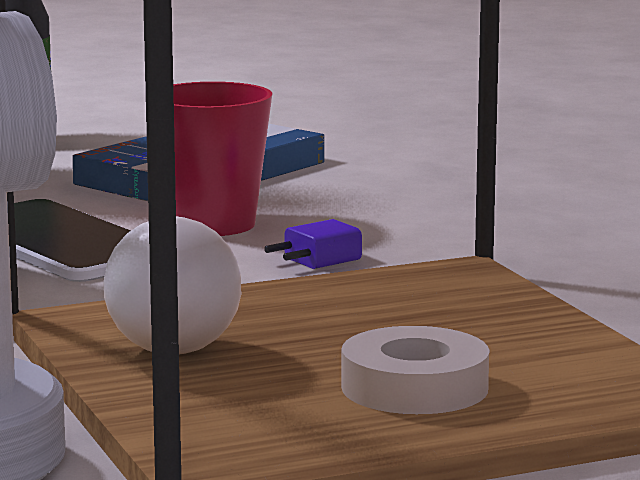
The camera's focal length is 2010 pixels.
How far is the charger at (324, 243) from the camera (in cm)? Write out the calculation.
True size ~ 4.6 cm
Opposite edges: (285, 251), (361, 236)
Apparent size = sqrt((361 - 285)**2 + (251 - 236)**2) = 77 px
Depth = focal length * true size / apparent size = 2010 * 4.6 / 77 = 120.1 cm
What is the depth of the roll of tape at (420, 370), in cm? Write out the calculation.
True size ~ 6.6 cm
Opposite edges: (342, 370), (488, 370)
Apparent size = 488 - 342 = 146 px
Depth = focal length * true size / apparent size = 2010 * 6.6 / 146 = 90.9 cm
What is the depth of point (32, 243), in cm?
118.1
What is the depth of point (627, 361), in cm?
96.8
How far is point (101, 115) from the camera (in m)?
1.553
